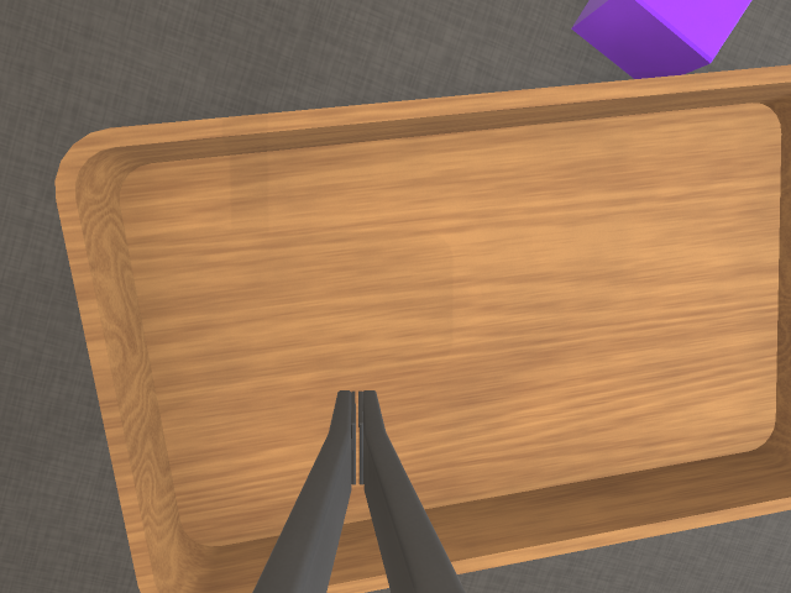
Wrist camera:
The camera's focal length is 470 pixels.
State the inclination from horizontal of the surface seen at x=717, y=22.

0 degrees.

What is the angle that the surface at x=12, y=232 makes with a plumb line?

90 degrees.

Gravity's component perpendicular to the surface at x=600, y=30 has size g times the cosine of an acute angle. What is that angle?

90 degrees.

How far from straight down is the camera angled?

13 degrees.

